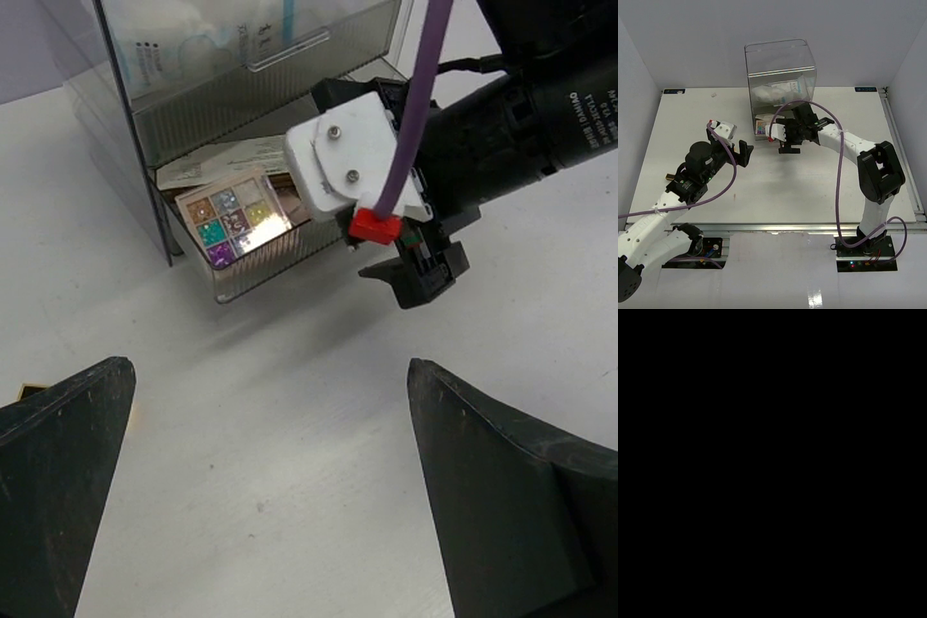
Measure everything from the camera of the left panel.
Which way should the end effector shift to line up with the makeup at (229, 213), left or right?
Left
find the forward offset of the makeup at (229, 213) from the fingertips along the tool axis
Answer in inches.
8.5in
